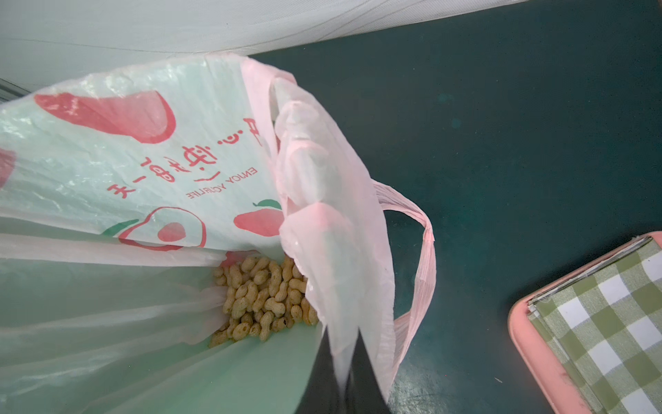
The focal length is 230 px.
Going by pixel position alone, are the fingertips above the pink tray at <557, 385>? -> Yes.
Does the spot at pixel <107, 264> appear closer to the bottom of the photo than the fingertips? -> No.
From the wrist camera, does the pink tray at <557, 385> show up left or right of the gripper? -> From what I can see, right.
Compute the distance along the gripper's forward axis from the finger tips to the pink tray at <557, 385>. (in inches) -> Still 3.3 in.
